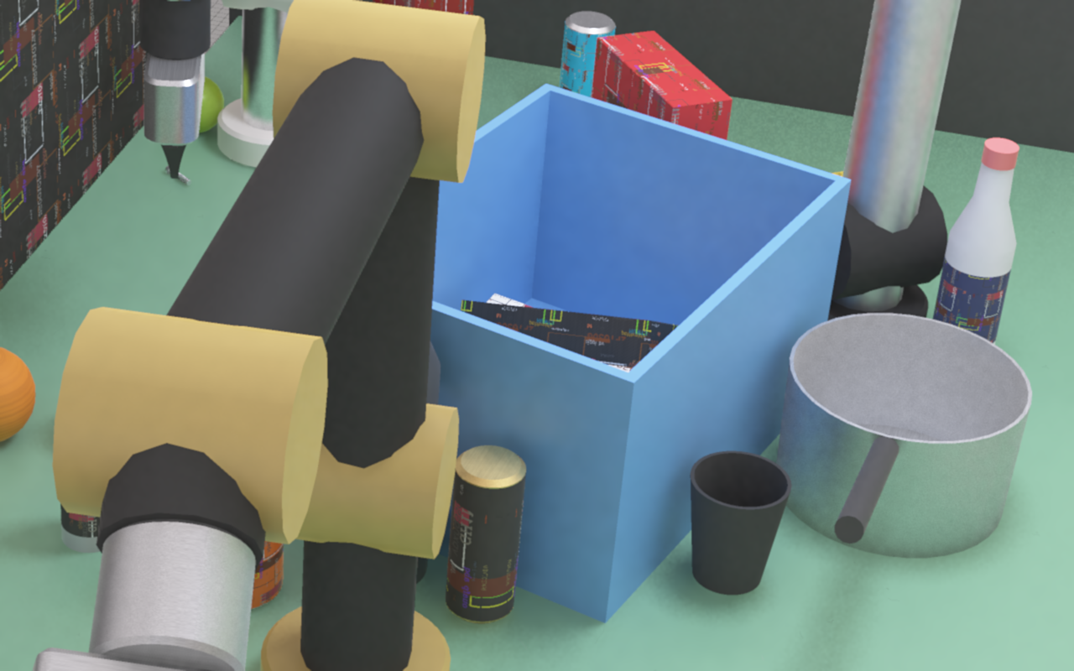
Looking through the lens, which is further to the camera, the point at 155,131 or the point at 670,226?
the point at 670,226

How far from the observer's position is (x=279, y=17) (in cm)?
229.2

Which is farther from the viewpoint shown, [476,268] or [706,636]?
[476,268]

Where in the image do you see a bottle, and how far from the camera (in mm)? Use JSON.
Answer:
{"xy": [981, 248], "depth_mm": 2031}

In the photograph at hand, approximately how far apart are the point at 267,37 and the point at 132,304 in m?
0.35

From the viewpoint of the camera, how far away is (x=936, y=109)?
204.5 cm

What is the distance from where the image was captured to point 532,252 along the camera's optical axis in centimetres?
213.8

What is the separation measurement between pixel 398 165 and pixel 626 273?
79.4cm

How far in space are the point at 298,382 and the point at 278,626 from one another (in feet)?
1.99

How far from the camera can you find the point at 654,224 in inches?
81.23

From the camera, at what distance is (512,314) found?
73.08 inches

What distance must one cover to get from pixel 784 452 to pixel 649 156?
305mm

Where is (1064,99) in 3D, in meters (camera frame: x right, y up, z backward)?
(0.579, 0.259, -2.514)

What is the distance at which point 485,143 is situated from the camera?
197.8 centimetres

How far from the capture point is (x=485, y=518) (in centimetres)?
169.4

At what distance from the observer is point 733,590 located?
180.3cm

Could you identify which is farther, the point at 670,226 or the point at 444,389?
the point at 670,226

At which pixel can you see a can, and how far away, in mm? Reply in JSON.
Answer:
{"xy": [485, 533], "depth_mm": 1701}

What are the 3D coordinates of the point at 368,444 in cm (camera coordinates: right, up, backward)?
(-11.1, -7.2, -151.4)
